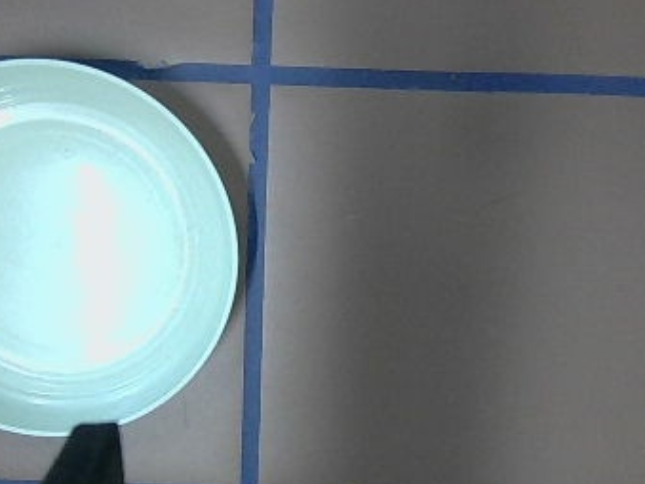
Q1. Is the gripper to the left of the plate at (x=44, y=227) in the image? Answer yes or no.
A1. No

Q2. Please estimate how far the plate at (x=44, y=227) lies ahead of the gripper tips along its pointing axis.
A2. Roughly 305 mm ahead of the tips.

